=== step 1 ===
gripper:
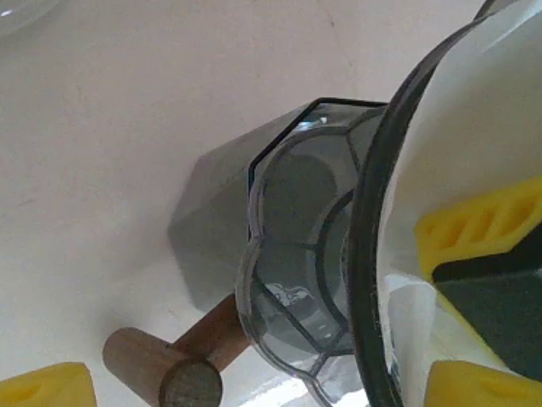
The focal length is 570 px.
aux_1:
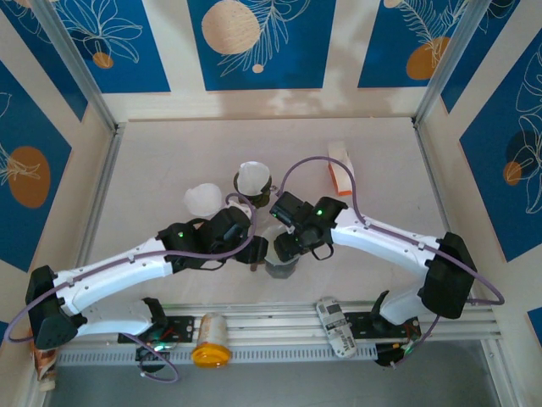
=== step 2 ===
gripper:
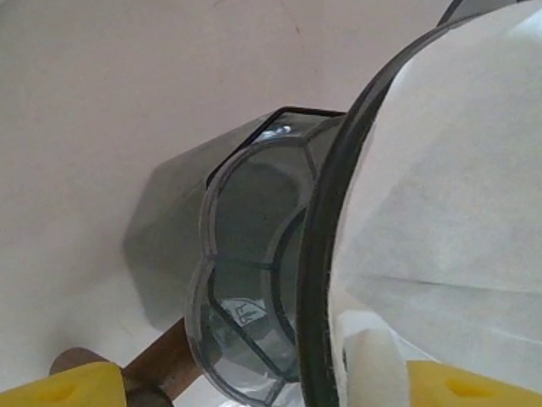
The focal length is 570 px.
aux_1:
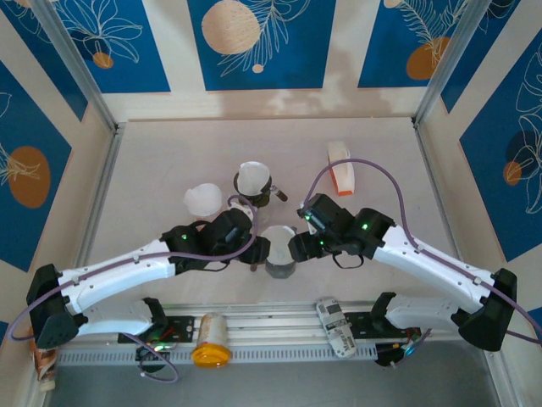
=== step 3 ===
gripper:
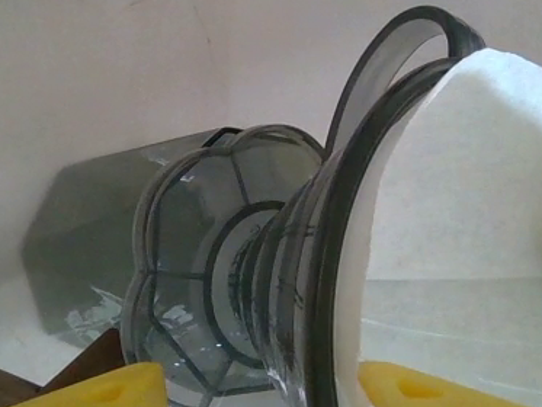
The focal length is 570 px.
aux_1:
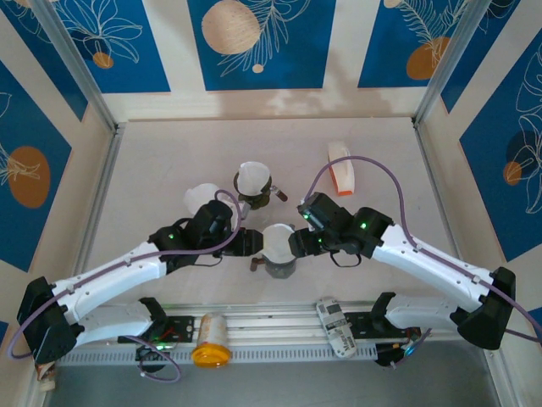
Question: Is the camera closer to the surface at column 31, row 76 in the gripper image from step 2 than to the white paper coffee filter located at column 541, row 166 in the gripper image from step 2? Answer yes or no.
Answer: No.

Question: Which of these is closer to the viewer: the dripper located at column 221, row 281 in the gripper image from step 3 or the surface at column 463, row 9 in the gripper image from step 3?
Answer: The dripper located at column 221, row 281 in the gripper image from step 3.

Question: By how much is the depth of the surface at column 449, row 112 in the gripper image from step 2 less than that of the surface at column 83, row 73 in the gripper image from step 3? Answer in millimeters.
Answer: 129 mm.

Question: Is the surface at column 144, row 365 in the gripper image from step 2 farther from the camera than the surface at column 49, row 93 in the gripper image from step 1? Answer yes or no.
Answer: No.

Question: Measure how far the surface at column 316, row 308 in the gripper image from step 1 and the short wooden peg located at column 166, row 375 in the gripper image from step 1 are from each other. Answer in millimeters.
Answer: Approximately 46 mm.

